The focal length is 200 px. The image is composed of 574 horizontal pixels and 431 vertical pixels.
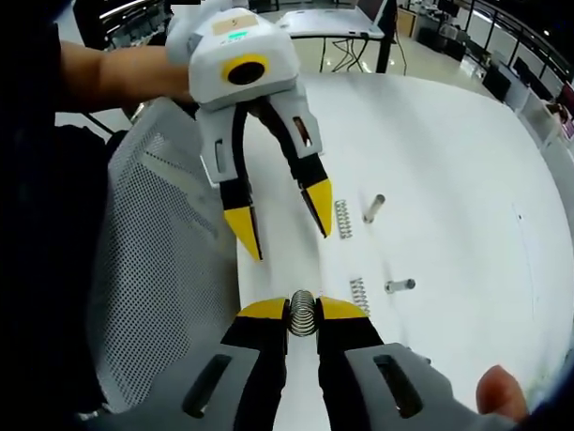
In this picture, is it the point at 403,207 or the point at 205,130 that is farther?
the point at 403,207

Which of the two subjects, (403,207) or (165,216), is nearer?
(165,216)

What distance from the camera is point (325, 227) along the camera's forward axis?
0.16 meters

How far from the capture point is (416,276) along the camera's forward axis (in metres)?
0.21

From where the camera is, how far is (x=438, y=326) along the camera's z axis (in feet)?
0.59

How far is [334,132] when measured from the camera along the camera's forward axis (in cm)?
32.8

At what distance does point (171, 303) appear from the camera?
180mm

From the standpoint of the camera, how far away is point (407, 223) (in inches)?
9.70

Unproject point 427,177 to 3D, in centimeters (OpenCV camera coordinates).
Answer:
(23.6, -6.5, 27.2)

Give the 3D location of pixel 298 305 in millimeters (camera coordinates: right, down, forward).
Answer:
(7, 55, 114)

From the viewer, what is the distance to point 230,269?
29.8 centimetres

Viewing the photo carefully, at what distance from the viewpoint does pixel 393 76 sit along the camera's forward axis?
413 millimetres

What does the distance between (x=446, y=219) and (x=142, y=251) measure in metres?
0.41

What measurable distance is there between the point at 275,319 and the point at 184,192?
227 mm

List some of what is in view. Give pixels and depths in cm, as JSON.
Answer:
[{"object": "small steel spring", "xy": [303, 313], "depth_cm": 10.8}]

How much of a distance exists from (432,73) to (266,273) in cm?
336.7

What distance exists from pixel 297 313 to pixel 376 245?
174 millimetres

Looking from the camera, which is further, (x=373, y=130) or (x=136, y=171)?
(x=373, y=130)
